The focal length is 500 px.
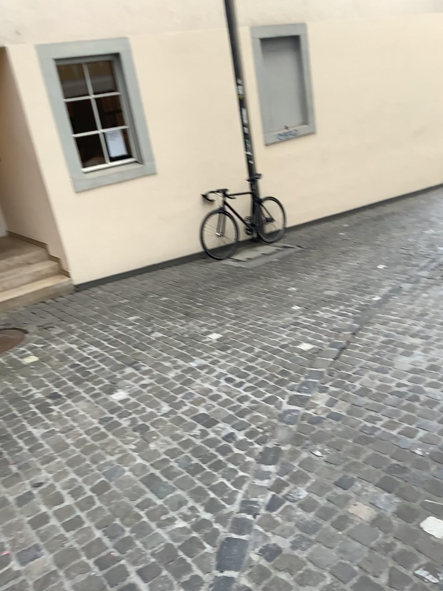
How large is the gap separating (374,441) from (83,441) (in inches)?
63.4

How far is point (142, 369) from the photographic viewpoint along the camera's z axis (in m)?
3.74

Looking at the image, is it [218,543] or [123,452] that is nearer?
[218,543]

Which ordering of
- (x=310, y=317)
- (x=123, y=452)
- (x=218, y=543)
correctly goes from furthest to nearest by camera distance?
(x=310, y=317), (x=123, y=452), (x=218, y=543)

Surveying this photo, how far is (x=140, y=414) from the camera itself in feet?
10.2

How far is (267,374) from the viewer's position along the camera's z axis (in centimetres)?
344

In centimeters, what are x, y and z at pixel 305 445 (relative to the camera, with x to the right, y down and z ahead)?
(44, 78, 261)

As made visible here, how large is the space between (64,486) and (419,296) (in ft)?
11.0

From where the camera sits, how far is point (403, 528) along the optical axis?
1968 mm

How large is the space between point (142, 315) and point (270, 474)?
2.72 metres

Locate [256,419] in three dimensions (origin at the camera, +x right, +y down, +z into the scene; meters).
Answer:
(0.20, 0.72, 2.92)

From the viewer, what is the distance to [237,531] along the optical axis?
2.12 m

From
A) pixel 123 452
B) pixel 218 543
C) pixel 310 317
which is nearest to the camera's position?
pixel 218 543

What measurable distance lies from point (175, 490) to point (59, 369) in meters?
1.87

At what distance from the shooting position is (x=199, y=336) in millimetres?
4223

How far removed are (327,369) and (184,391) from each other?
963 millimetres

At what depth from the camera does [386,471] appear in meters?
2.31

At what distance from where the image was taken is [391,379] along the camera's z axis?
3141mm

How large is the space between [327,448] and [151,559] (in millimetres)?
1018

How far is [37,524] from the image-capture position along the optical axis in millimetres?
2292

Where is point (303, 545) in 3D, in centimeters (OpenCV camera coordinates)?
(32, 98, 198)
